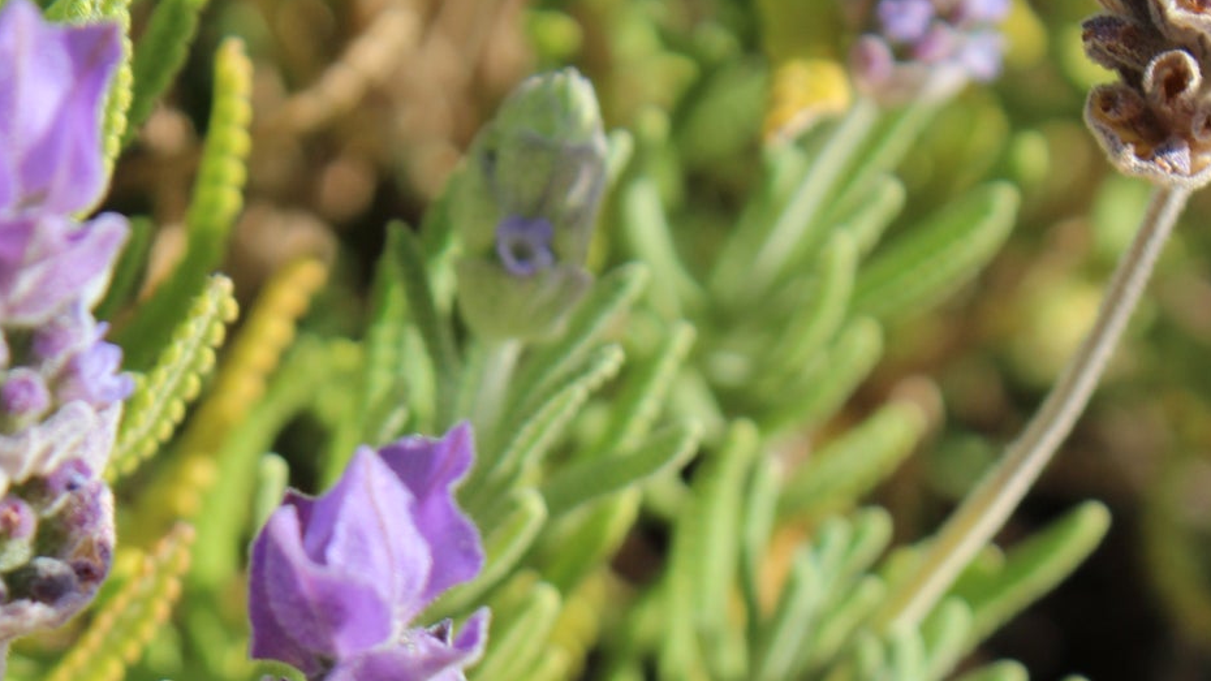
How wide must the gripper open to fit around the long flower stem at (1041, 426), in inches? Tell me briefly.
Close to 0.1 inches.
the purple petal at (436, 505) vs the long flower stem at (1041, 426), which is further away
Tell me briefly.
the long flower stem
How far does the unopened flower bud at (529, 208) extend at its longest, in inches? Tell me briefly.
It measures roughly 0.7 inches.
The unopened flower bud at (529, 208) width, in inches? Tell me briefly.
0.4 inches
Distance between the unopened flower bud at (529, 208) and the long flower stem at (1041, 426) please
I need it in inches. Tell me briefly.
Somewhere around 1.4 inches.
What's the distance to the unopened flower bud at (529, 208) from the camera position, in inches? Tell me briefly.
Close to 9.6 inches.
